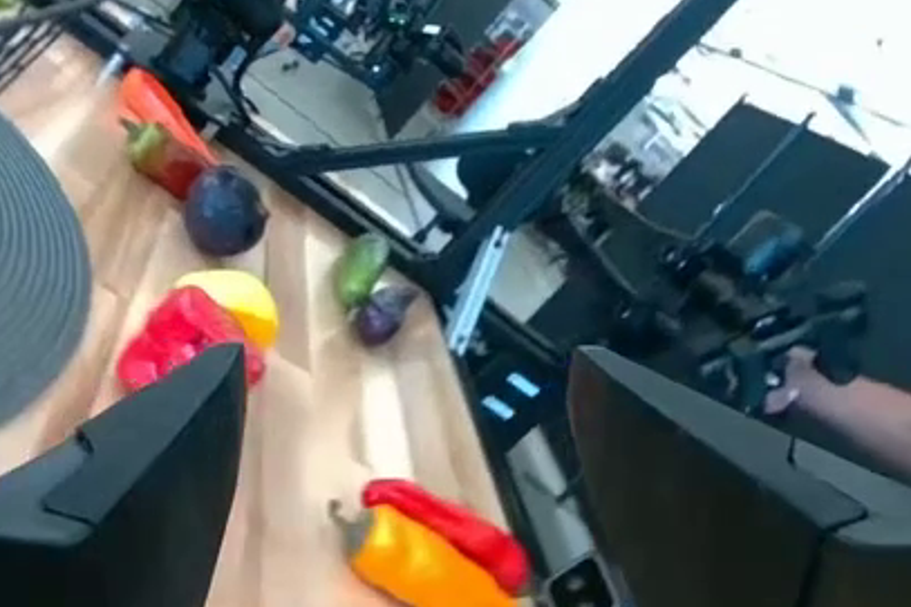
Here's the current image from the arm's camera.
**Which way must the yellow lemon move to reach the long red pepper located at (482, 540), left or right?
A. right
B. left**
A.

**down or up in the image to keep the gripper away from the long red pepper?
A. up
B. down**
A.

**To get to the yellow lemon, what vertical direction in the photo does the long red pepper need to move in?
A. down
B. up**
B.

